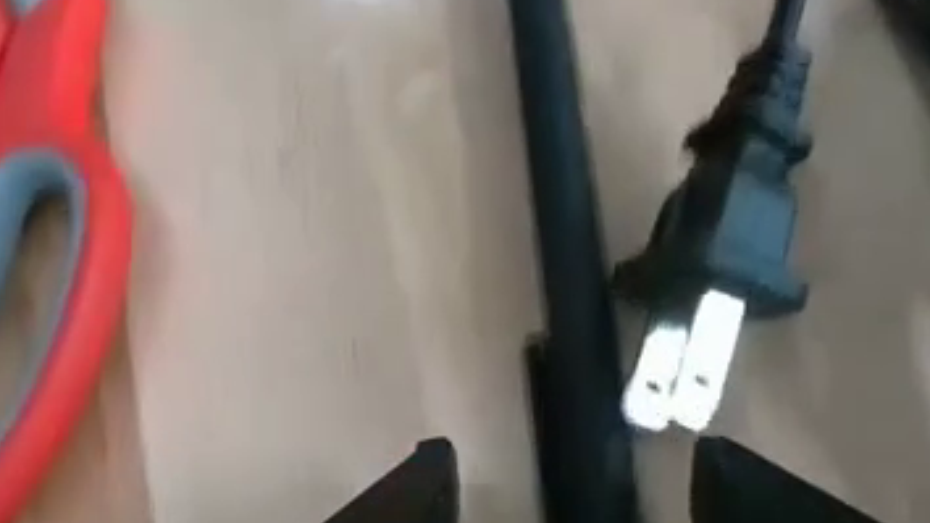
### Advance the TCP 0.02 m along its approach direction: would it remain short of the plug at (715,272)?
no

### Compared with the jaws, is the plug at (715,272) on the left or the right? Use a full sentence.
For alignment with the plug at (715,272), the direction of travel is right.

